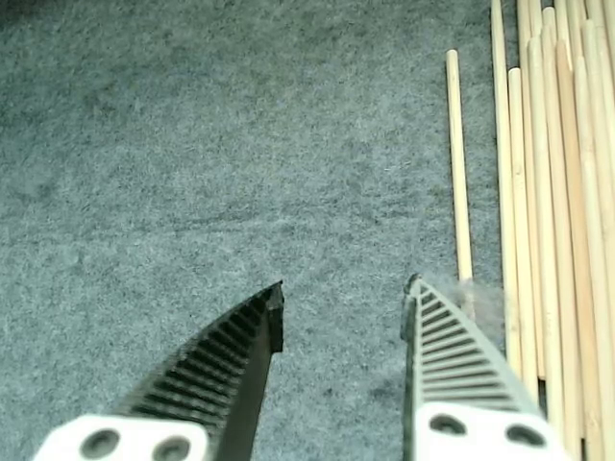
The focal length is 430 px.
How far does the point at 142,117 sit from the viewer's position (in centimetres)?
26.3

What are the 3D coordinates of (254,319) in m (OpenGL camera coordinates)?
(-0.014, -0.024, -0.119)

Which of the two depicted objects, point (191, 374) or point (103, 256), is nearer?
point (191, 374)

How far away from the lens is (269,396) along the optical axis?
0.672 ft

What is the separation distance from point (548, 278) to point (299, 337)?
0.111m

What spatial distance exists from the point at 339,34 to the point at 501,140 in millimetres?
106

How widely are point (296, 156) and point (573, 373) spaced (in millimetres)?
157

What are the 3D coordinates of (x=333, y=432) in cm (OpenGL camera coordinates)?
(1.2, -9.0, -19.4)

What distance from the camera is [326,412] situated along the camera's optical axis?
0.647 feet

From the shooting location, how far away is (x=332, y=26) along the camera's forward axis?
24.3 cm

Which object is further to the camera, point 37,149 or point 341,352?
point 37,149

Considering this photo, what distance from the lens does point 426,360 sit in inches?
3.74

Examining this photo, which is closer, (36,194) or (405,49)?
(405,49)

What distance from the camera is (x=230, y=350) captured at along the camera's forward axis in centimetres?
10.3

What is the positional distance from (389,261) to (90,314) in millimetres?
166

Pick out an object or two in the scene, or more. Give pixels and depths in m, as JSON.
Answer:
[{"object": "chopsticks", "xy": [548, 192], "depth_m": 0.186}]

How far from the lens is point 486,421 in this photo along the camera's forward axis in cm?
7.5

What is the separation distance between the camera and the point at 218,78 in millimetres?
255
